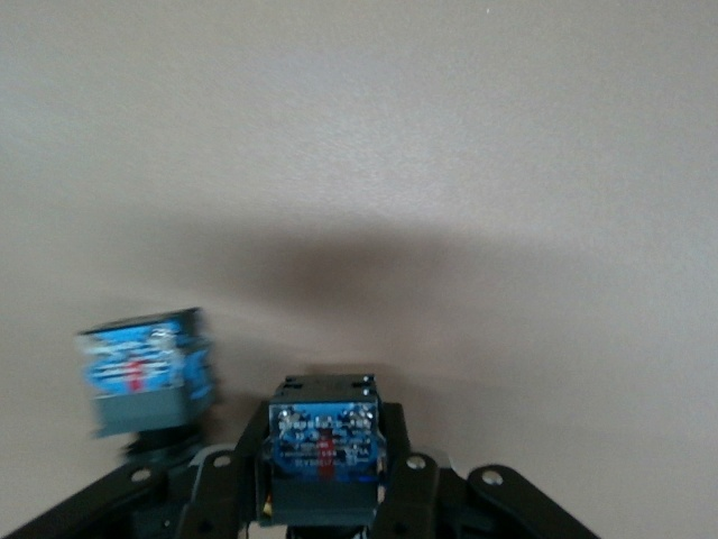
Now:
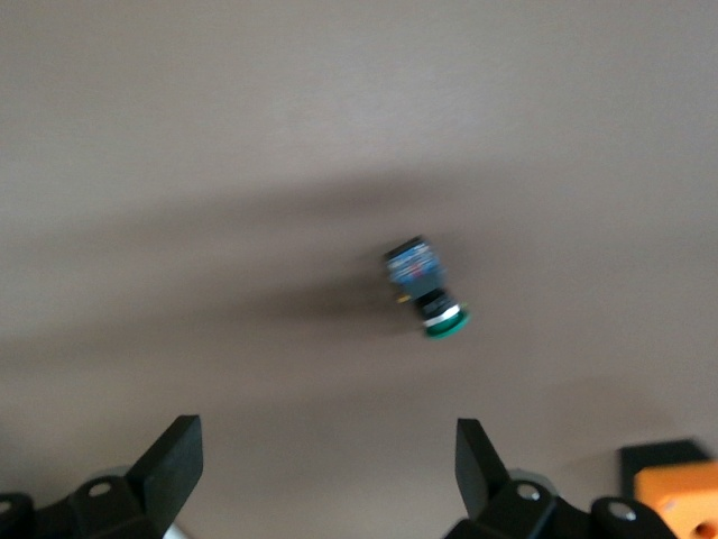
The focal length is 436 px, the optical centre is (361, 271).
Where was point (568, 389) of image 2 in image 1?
out of view
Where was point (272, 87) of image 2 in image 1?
out of view
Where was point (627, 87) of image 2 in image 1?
[660, 178]
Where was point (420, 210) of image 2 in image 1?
[208, 260]
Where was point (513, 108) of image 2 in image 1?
[440, 135]
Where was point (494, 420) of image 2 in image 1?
out of view
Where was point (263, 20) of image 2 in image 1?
out of view
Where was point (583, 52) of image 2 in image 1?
[600, 83]
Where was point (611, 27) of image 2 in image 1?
[664, 57]
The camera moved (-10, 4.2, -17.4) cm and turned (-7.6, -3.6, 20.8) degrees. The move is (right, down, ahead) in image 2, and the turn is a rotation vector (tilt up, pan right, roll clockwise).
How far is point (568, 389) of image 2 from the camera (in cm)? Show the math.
In image 1: out of view, so can't triangulate
Depth ≈ 39.1 cm
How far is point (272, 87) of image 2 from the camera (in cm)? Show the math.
In image 1: out of view, so can't triangulate
Depth ≈ 32.9 cm
